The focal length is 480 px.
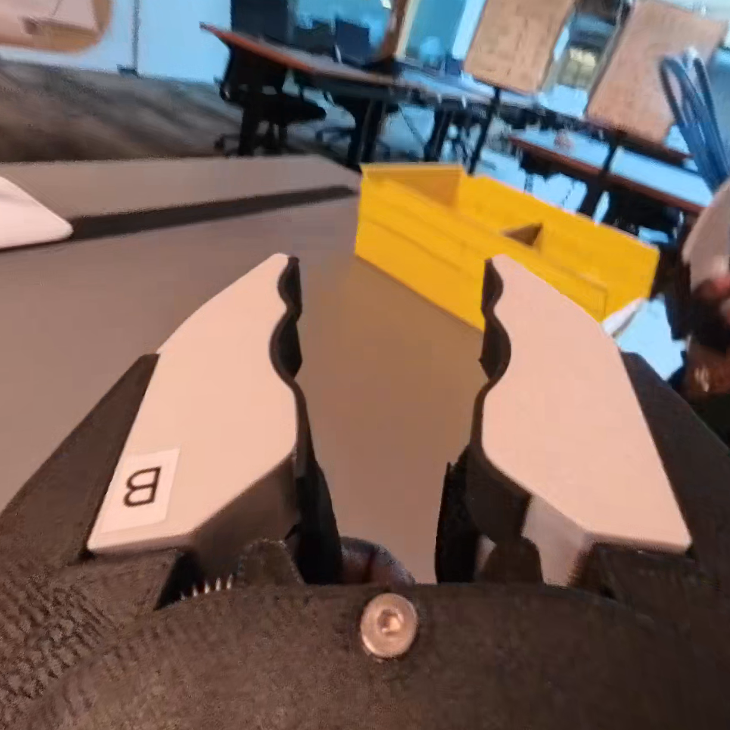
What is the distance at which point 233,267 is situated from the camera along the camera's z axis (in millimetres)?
457

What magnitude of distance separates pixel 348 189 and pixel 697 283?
58.4 cm

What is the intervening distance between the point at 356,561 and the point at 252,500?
0.187 m

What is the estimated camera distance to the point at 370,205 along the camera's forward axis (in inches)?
19.64

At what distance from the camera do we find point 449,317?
0.482 m

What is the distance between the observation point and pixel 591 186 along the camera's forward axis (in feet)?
5.164

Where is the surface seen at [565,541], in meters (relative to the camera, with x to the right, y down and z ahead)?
(0.026, 0.022, 0.066)

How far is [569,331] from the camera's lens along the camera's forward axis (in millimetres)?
94

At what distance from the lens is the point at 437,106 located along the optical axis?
11.019ft

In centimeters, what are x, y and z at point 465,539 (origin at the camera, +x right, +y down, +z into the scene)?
(5.2, 8.6, 25.7)

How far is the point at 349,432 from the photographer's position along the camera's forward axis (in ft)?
1.050

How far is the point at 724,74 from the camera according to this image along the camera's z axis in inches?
168.75

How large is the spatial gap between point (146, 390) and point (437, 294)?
42.5 cm

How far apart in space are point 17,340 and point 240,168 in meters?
0.479

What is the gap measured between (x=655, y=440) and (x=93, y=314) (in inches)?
14.55

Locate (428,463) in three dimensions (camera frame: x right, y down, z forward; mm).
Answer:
(41, 59, 315)

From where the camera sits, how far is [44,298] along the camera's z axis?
1.159 feet

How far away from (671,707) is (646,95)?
1594mm
